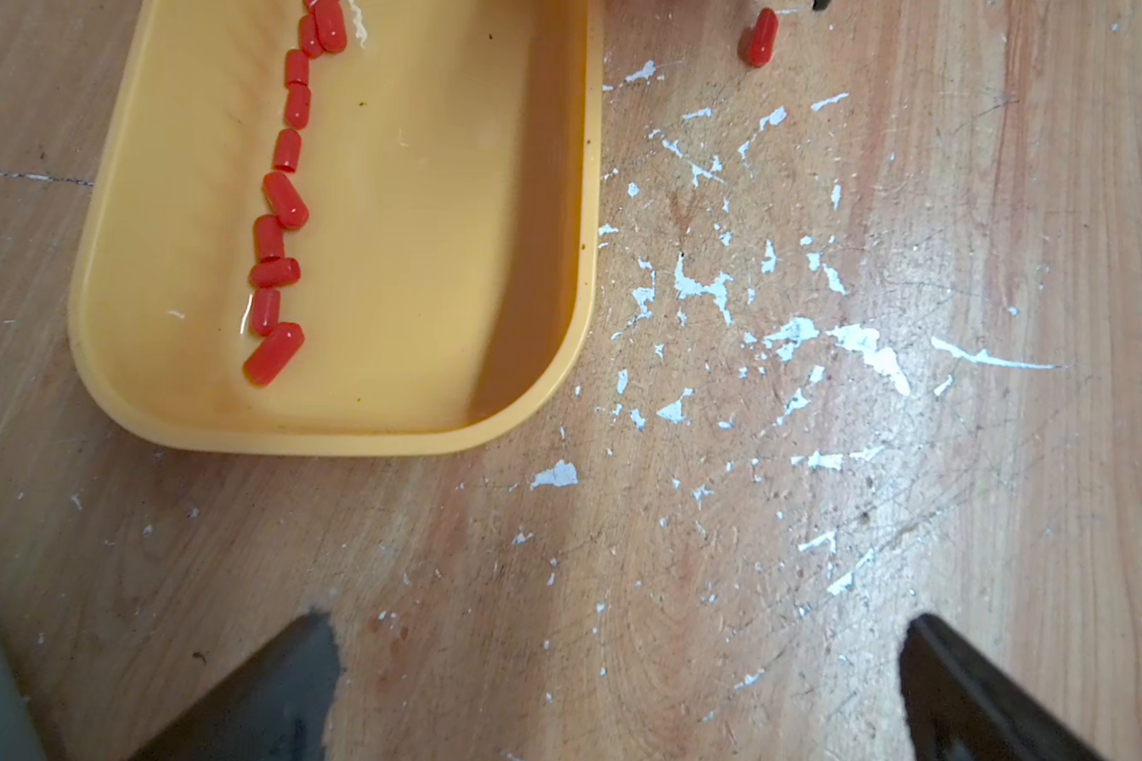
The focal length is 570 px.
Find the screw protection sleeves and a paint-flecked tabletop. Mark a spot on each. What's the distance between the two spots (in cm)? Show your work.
Screw protection sleeves: pixel (287, 177), depth ≈ 25.6 cm
Paint-flecked tabletop: pixel (756, 530), depth ≈ 21.9 cm
Gap in the image plane ≈ 24.2 cm
Depth gap = 25.6 - 21.9 = 3.7 cm
Straight-line distance = √(gap in the image plane² + depth gap²) = √(24.2² + 3.7²) = 24.5 cm
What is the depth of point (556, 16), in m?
0.275
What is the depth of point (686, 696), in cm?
20.6
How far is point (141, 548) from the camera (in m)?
0.220
